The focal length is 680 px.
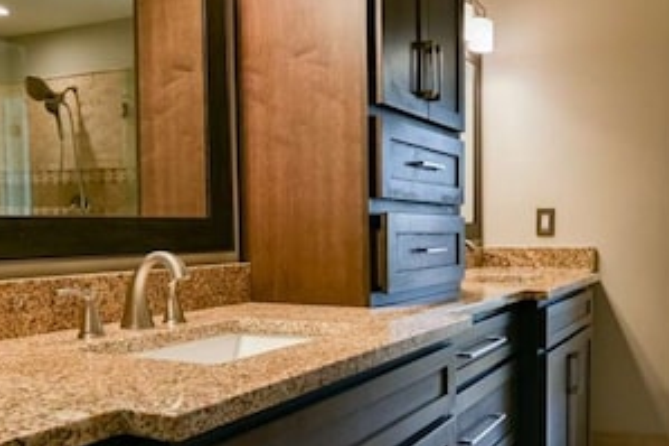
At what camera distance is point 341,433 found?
101cm

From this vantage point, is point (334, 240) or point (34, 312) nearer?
point (34, 312)

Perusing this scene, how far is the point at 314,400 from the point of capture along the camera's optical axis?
0.96 metres

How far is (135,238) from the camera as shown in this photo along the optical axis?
1563 millimetres

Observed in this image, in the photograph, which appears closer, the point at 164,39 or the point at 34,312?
the point at 34,312

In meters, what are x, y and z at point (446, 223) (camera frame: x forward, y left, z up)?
(2.09, -0.35, 0.00)

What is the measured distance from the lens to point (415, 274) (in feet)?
6.12

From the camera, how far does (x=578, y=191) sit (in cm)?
304

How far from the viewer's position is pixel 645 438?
287 cm

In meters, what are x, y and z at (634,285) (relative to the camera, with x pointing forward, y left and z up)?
(2.91, -1.34, -0.28)

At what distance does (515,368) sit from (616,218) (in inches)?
49.5

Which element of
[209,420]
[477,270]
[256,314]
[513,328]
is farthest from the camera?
[477,270]

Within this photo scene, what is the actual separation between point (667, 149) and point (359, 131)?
1.82 meters

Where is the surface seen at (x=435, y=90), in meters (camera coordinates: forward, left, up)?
(1.99, -0.30, 0.38)

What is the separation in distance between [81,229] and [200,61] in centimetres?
54

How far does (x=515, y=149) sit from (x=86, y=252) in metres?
2.25

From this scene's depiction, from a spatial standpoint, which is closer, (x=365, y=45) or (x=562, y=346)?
(x=365, y=45)

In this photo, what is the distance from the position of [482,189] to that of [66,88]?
7.16 ft

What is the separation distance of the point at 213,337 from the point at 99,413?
75cm

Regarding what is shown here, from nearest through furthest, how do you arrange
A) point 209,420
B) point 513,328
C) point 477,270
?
point 209,420
point 513,328
point 477,270

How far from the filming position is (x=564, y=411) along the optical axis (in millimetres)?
2276

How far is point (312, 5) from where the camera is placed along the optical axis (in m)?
1.77

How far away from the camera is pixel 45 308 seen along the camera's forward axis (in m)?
1.32
